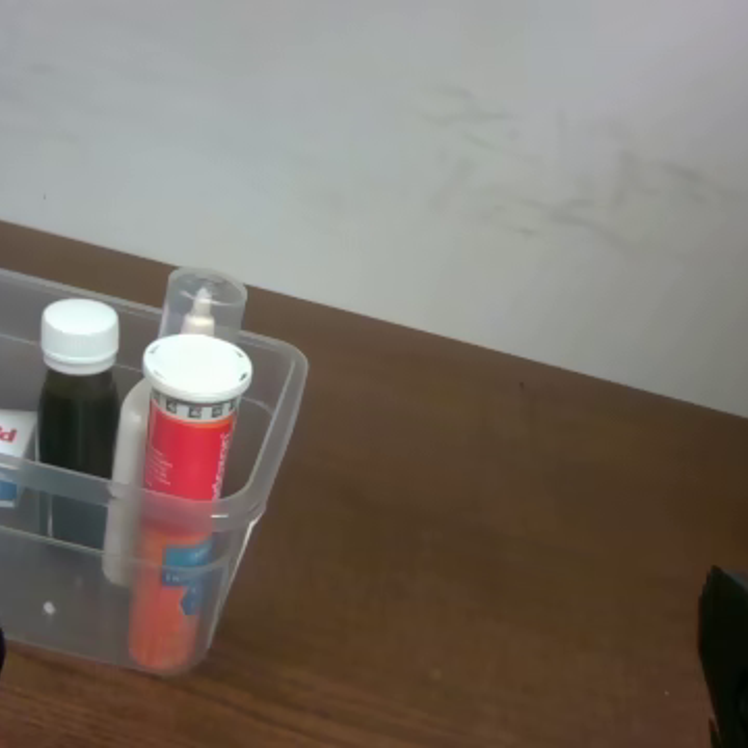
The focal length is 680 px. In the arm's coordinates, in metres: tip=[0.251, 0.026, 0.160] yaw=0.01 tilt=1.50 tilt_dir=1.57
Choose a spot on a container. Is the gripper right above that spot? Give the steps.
Container: pixel (277, 395)
Where the gripper would land: below the picture
Error right in the picture: about -0.004 m
Error up in the picture: about 0.207 m
Picture right, in the arm's axes = (cos(yaw), sin(yaw)) = (cos(0.01), sin(0.01)) = (1.000, 0.010)
Picture up, in the arm's axes = (-sin(yaw), cos(yaw)) = (-0.010, 1.000)
Move = error right * picture right + error up * picture up = -0.004 * (1.000, 0.010) + 0.207 * (-0.010, 1.000) = (-0.006, 0.207) m
New position = tip + move = (0.251, 0.026) + (-0.006, 0.207) = (0.245, 0.233) m
Length of the move = sqrt((-0.006)^2 + 0.207^2) = 0.207 m
Lined up (within 0.02 m)? 0.207 >= 0.02, so no
